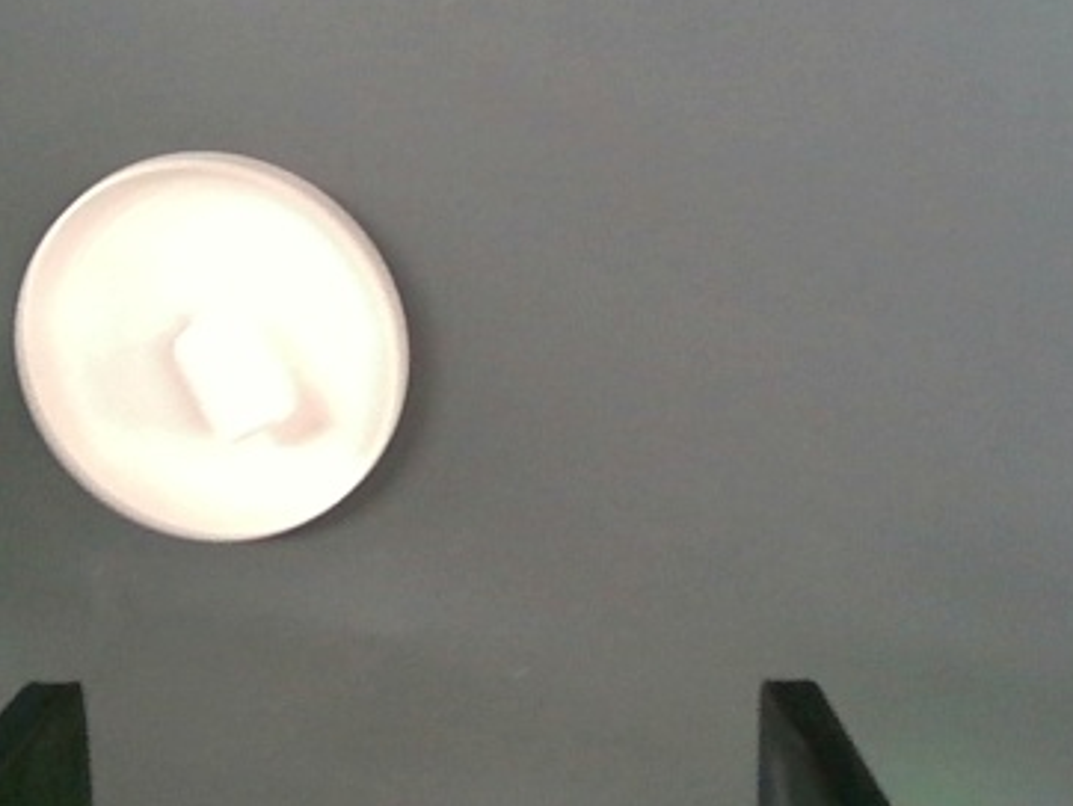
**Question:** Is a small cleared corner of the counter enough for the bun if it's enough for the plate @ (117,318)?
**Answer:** Yes

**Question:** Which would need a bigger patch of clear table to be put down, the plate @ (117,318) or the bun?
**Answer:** The plate

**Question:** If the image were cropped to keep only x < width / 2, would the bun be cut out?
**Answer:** No

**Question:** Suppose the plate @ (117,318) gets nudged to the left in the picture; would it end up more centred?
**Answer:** No

